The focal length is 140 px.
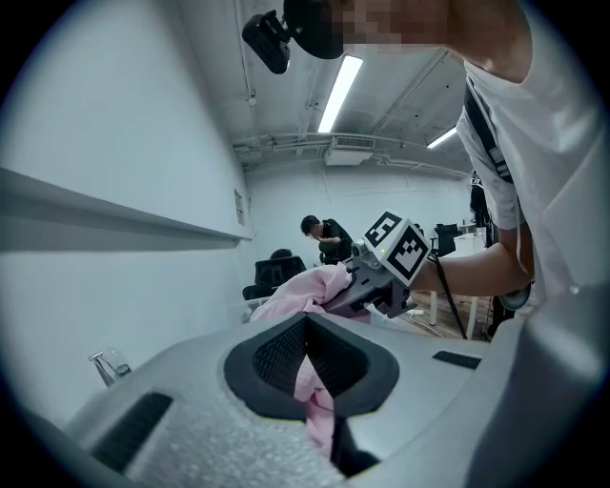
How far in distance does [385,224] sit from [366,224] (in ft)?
10.86

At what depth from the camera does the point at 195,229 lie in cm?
98.9

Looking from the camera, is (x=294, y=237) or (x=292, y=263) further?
(x=294, y=237)

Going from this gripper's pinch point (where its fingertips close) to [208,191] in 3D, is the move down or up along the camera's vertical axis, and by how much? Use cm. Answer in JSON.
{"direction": "up", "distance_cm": 53.2}

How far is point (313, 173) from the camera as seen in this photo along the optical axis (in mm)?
3018

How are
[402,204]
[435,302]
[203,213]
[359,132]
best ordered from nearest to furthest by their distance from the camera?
[203,213] → [435,302] → [359,132] → [402,204]

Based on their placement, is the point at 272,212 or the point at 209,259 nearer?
the point at 209,259

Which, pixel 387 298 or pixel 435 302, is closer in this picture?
pixel 387 298

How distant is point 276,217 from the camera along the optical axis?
2.88 meters

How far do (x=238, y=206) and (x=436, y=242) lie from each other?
488.7cm

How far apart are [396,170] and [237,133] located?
3.89m

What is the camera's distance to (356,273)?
20.8 cm

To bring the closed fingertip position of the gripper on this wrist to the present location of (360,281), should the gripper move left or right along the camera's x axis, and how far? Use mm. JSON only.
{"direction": "right", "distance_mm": 69}

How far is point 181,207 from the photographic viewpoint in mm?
729

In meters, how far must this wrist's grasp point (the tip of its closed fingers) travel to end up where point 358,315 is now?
0.11

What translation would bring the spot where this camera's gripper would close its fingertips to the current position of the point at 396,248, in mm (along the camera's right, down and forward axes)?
(99, -48, 42)

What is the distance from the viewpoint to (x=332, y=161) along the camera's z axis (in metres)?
2.84

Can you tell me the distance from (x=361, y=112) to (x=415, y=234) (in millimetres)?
3131

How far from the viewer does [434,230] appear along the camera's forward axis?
3.48 metres

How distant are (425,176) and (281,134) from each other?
4.43m

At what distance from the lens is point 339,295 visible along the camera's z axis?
0.633 ft

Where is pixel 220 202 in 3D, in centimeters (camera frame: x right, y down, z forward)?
(-90.9, -44.3, 140.9)

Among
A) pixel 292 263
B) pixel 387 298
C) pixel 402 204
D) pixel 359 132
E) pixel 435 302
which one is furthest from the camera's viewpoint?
pixel 402 204

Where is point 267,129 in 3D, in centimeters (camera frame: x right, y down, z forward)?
(-63.4, -194.6, 204.7)

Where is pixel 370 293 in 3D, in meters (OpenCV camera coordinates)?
(0.086, 0.065, 0.175)

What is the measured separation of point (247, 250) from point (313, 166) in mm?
2281

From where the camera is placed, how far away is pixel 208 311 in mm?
1019
